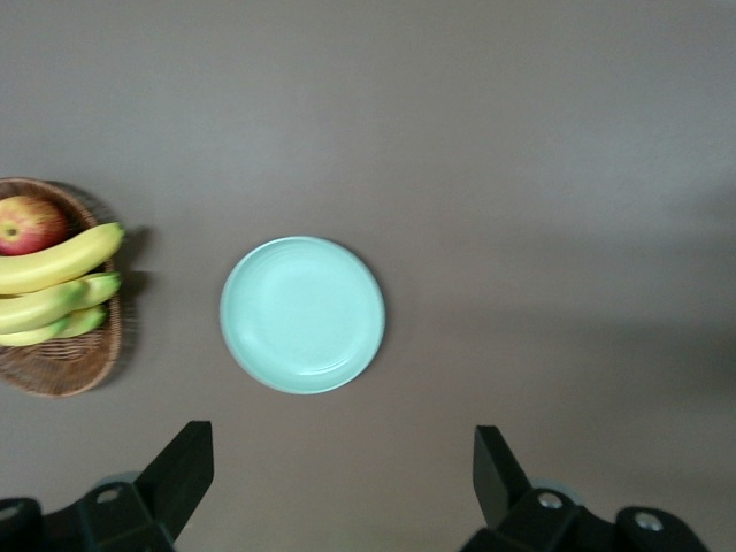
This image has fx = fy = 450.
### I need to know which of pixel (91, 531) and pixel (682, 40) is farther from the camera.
Pixel (682, 40).

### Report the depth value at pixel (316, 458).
About 610 millimetres.

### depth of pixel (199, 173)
About 541 millimetres.

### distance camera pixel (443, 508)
About 614 millimetres.

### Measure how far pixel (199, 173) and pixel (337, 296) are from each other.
About 225 millimetres.

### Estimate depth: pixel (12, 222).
About 491 millimetres.

